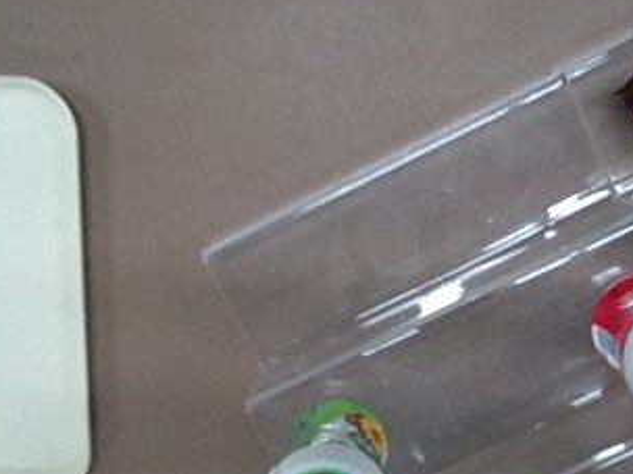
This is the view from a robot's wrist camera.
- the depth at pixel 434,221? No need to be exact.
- I'd say 0.49 m.
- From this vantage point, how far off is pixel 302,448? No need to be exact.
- It's about 0.37 m away.
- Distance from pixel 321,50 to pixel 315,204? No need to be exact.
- I'd say 0.09 m.
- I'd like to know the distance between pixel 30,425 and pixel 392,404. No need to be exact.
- The distance is about 0.23 m.
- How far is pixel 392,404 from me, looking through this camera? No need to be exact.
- That's 0.50 m.
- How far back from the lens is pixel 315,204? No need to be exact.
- 0.49 m.
